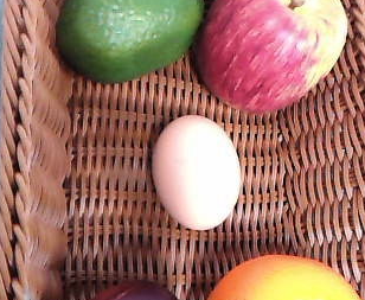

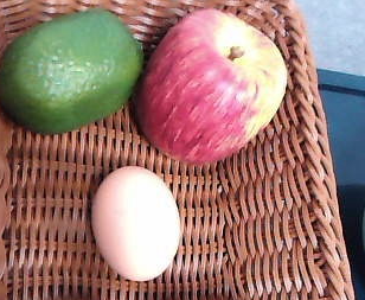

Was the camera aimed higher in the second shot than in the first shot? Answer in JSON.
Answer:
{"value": "yes"}
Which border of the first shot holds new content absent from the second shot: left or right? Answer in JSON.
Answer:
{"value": "left"}
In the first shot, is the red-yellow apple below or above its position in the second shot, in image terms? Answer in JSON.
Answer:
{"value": "above"}
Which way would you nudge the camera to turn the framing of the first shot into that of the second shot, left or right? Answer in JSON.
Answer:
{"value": "right"}
